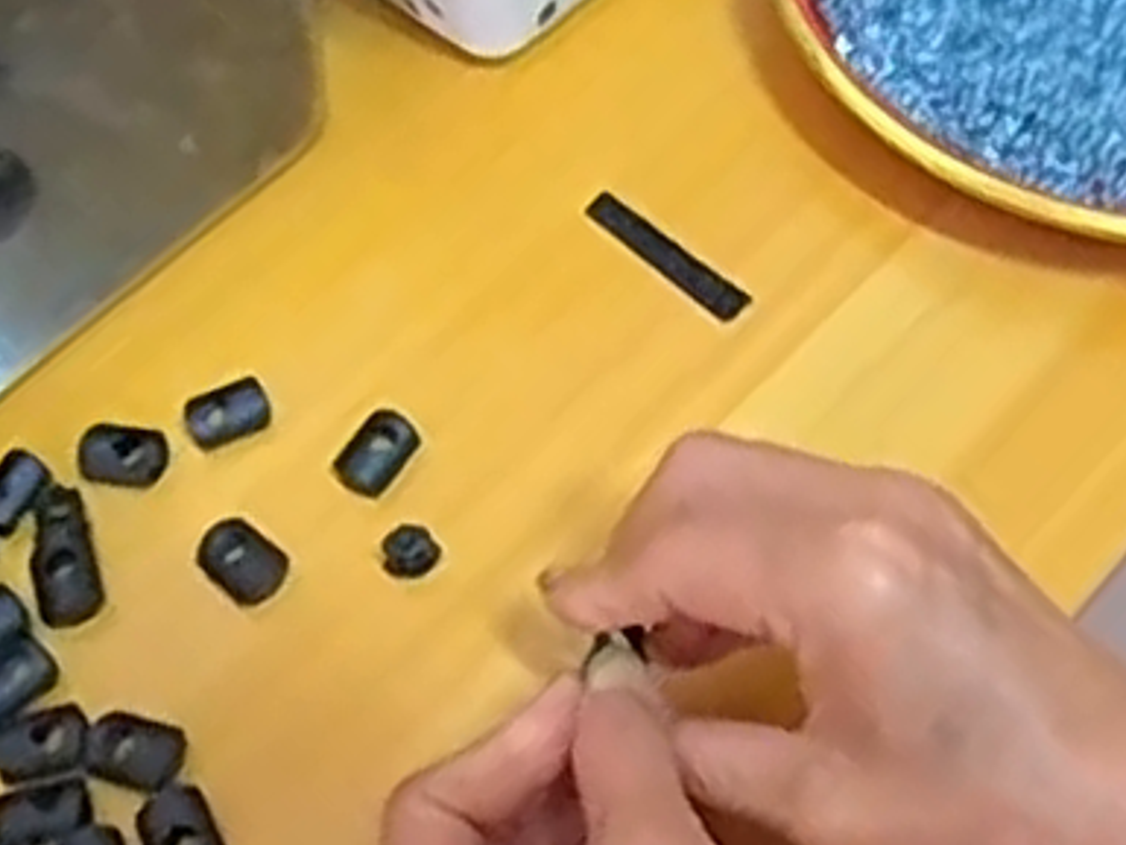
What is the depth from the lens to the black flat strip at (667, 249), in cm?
46.3
